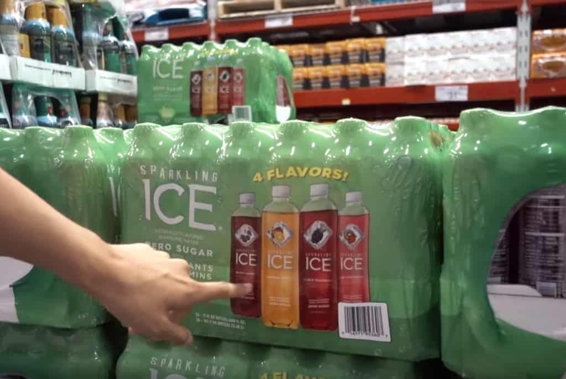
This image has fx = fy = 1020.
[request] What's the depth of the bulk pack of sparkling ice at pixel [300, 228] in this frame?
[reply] 128.9 centimeters.
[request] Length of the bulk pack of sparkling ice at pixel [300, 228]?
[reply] 42.0 centimeters.
